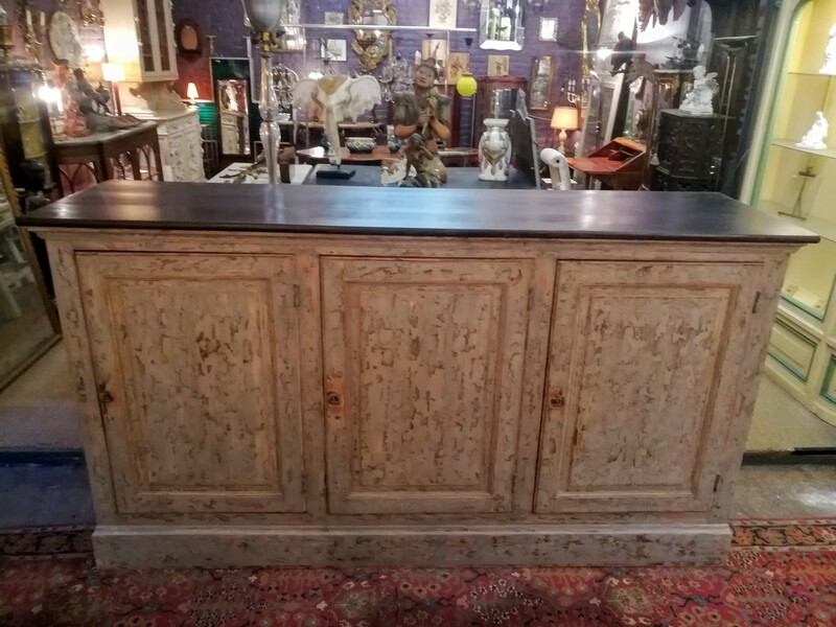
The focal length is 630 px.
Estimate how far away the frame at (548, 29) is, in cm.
652.0
